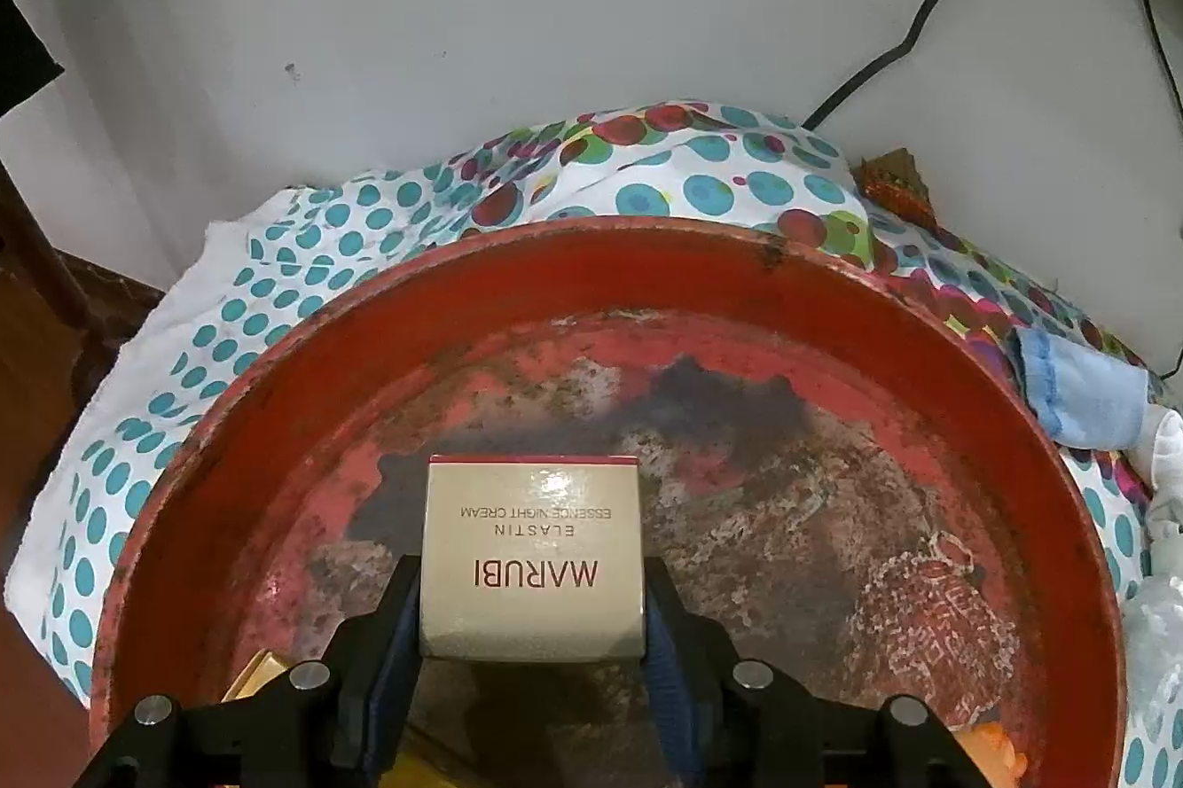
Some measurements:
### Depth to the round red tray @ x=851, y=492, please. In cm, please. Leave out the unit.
17.0

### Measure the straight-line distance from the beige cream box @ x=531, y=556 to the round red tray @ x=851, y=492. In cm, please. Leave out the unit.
12.9

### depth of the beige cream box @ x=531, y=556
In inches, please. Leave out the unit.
4.3

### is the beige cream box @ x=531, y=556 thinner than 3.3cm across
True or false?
False

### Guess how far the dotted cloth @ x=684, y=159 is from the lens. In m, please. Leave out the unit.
0.234

